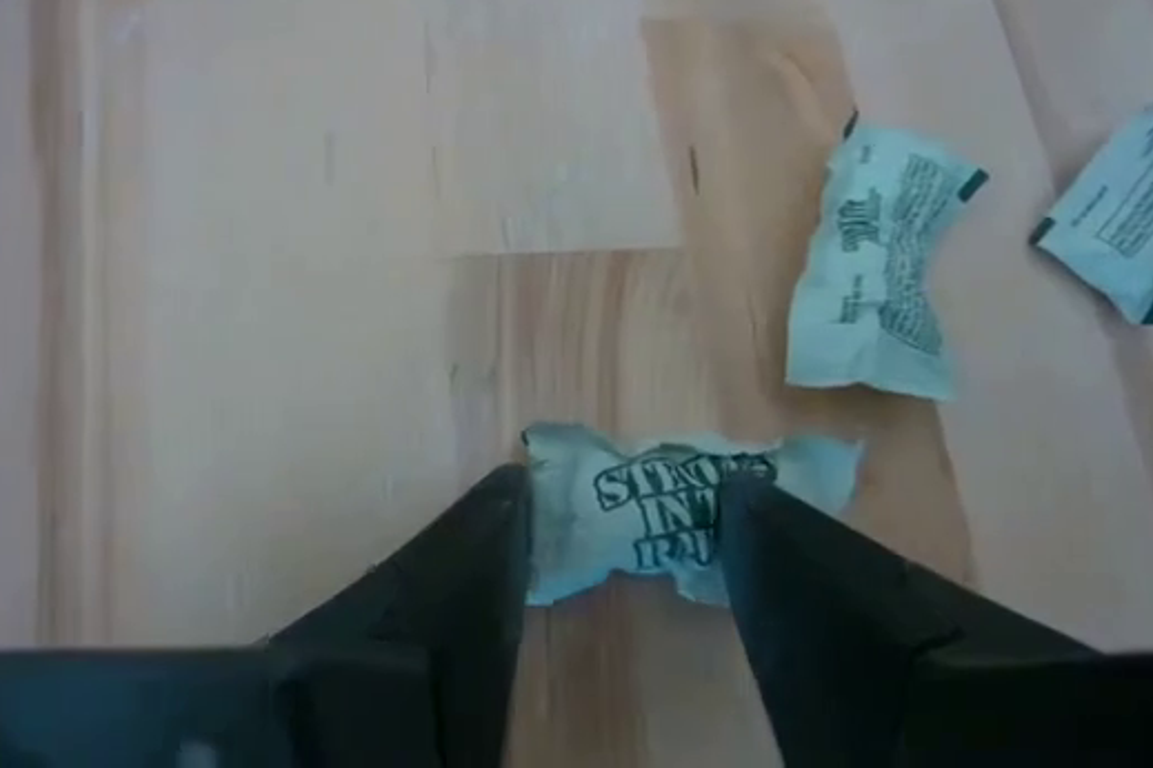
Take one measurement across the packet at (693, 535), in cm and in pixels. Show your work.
Physical span ≈ 2.6 cm
Endpoints: (693, 436), (693, 598)
Span in pixels = 598 - 436 = 162 px
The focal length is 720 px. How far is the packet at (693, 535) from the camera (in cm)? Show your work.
Distance from the camera = focal length × physical span / span in pixels = 720 × 2.6 / 162 = 11.6 cm
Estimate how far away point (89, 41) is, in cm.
11.4
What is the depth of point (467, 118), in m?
0.125
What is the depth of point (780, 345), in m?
0.127
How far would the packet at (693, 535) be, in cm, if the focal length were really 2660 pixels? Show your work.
Distance from the camera = focal length × physical span / span in pixels = 2660 × 2.6 / 162 = 42.7 cm
